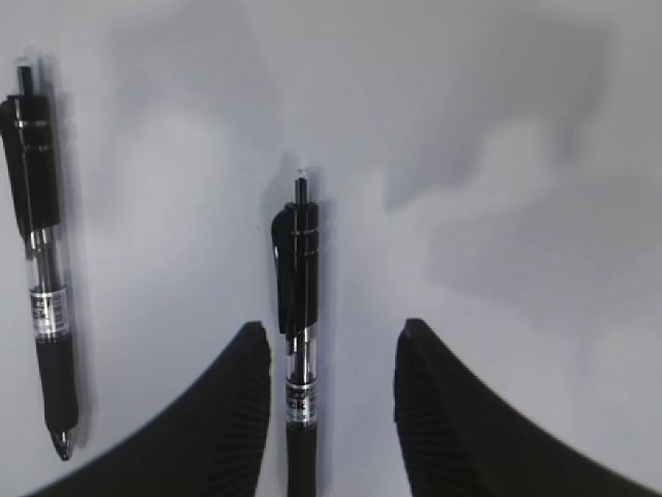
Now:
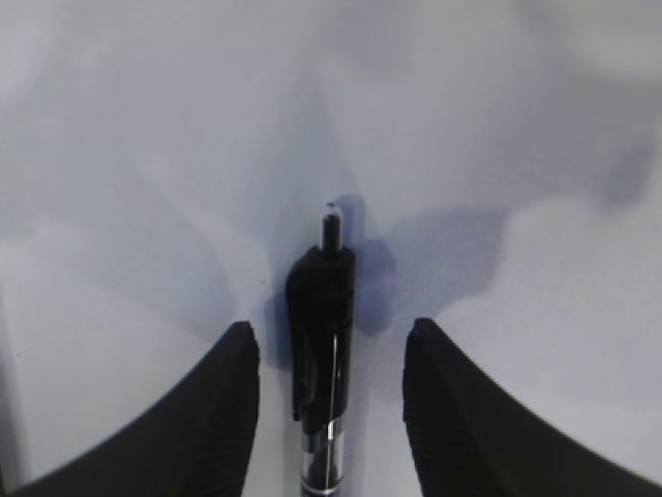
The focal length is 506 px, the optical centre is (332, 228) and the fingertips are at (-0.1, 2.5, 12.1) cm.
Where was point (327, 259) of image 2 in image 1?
[299, 207]
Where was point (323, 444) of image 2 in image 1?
[300, 346]
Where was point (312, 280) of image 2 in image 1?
[289, 221]
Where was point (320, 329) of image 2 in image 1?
[295, 258]
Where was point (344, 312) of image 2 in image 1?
[312, 246]
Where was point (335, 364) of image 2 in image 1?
[307, 284]
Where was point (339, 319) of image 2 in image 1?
[309, 251]
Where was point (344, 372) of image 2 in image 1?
[314, 291]
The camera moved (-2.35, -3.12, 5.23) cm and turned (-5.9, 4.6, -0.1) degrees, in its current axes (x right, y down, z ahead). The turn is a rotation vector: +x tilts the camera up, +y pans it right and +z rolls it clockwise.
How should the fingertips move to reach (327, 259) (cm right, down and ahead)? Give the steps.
Same point in image 1: (299, 207)
Lens distortion: small
With the camera's turn undone = (299, 207) rotated by (5.9, -4.6, 0.1) degrees = (257, 154)
Parallax in y = 154 − 259 = -105 px
Pixels from centre = 154 − 228 = -74 px
Depth = (focal length × move down − pixels from centre × move ahead) / parallax = (506 × (-3.12) − (-74) × 5.23) / (-105) = (-1578.72 − (-387.02)) / (-105) = -1191.7 / (-105) = 11.3 cm
Right of the camera = (x − centre x) × depth / focal length = (327 − 332) × 11.3 / 506 = -0.1 cm
Down from the camera = (y − centre y) × depth / focal length = (259 − 228) × 11.3 / 506 = 0.7 cm
From the fingertips = (right, down, depth) − fingertips = (-0.1, 0.7, 11.3) − (-0.1, 2.5, 12.1) = (0.0, -1.8, -0.8) cm
Between the fingers? no
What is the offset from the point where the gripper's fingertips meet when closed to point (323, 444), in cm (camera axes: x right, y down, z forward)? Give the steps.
Same point in image 1: (300, 346)
Lens distortion: small
With the camera's turn undone = (300, 346) rotated by (5.9, -4.6, 0.1) degrees = (260, 293)
Parallax in y = 293 − 444 = -151 px
Pixels from centre = 293 − 228 = 65 px
Depth = (focal length × move down − pixels from centre × move ahead) / parallax = (506 × (-3.12) − 65 × 5.23) / (-151) = (-1578.72 − 339.95) / (-151) = -1918.67 / (-151) = 12.7 cm
Right of the camera = (x − centre x) × depth / focal length = (323 − 332) × 12.7 / 506 = -0.2 cm
Down from the camera = (y − centre y) × depth / focal length = (444 − 228) × 12.7 / 506 = 5.4 cm
From the fingertips = (right, down, depth) − fingertips = (-0.2, 5.4, 12.7) − (-0.1, 2.5, 12.1) = (-0.1, 2.9, 0.6) cm
Between the fingers? no
